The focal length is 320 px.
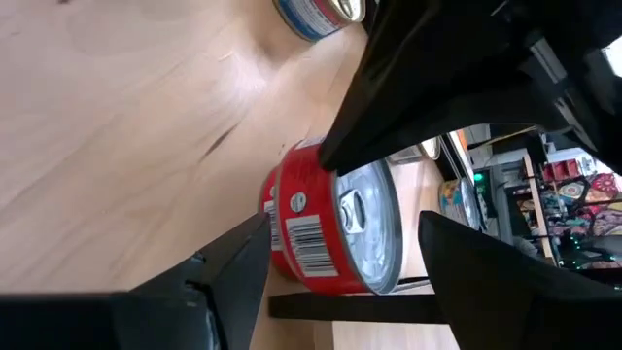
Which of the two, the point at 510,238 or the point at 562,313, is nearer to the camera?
the point at 562,313

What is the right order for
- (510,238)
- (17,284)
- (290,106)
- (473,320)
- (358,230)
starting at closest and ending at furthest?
(473,320) < (17,284) < (358,230) < (290,106) < (510,238)

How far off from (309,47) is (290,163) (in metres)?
0.171

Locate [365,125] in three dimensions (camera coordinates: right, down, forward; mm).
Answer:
(23, -19, 124)

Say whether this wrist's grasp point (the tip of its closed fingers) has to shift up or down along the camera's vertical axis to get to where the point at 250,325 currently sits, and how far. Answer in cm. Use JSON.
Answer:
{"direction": "down", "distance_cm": 2.3}

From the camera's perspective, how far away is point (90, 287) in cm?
12.1

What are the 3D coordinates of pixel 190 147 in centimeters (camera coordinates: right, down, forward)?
(-6.3, -1.4, 17.0)

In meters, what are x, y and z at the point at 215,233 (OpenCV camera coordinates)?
(-0.049, 0.032, 0.170)

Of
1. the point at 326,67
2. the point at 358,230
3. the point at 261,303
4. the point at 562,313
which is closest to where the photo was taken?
the point at 562,313

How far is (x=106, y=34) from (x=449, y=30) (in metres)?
0.149

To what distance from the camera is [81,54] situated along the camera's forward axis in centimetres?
13.7

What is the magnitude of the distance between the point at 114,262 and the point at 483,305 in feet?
0.436

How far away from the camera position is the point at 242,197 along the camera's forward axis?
190mm

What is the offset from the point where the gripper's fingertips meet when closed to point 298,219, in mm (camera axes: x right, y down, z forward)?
(-14, 3, 41)

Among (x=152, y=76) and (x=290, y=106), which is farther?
(x=290, y=106)

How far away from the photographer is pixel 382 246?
0.570 ft

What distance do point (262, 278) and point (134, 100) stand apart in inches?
4.39

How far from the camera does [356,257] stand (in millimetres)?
146

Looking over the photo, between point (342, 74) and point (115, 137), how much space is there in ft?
0.804

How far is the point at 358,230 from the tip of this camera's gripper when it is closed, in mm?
51

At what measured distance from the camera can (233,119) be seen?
0.199 m

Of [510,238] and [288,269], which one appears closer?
[288,269]

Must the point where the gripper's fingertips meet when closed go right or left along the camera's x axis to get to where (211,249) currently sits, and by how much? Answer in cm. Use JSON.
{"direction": "left", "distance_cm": 3.4}

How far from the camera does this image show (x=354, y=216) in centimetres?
15.6

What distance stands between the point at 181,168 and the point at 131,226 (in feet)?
0.124

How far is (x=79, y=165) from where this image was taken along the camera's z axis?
0.127 metres

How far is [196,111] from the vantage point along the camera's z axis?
7.02 inches
